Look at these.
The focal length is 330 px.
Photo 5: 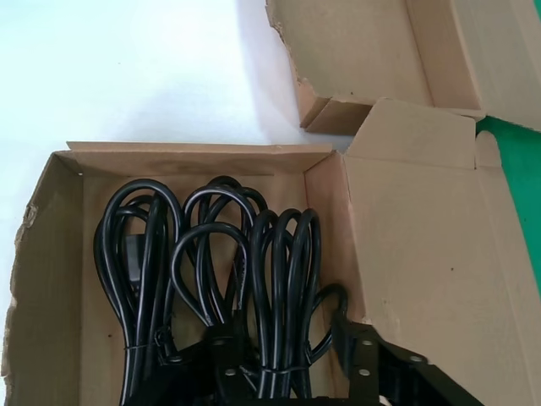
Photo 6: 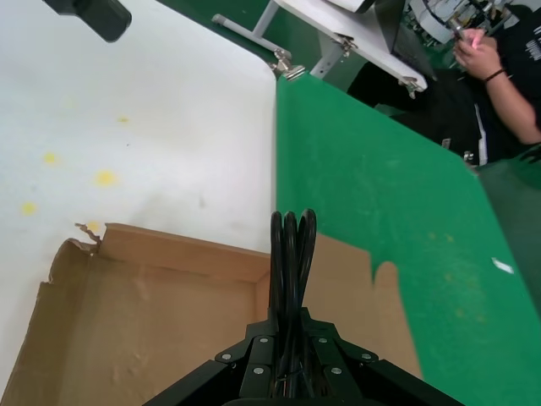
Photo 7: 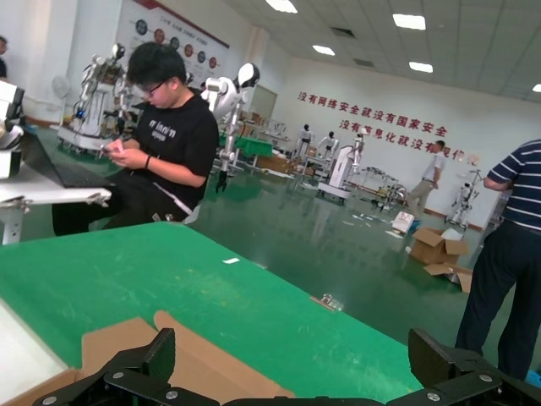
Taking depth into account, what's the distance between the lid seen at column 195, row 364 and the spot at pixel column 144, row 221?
111.1 cm
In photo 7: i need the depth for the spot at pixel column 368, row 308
230.5 cm
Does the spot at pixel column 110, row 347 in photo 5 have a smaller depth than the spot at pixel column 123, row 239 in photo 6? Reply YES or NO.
YES
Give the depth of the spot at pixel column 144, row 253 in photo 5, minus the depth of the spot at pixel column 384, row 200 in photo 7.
-631.2 cm
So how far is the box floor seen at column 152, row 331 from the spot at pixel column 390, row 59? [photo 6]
104.8 cm
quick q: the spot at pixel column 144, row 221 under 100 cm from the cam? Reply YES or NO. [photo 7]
NO
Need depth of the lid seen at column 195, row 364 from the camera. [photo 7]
56.1 cm
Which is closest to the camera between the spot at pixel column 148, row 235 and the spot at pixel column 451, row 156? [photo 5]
the spot at pixel column 148, row 235
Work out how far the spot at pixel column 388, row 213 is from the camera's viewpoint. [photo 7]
637.4 cm
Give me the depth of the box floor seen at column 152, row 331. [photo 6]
30.1 cm
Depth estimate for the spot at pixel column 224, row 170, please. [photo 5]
25.6 cm
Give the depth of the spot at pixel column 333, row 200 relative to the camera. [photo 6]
51.0 cm
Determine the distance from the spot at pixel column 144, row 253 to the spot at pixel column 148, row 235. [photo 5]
1.1 cm
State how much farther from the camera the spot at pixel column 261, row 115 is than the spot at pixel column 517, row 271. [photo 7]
561.7 cm
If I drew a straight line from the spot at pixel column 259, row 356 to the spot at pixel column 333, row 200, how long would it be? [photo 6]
41.7 cm
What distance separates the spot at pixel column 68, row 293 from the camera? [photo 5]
20.8 cm
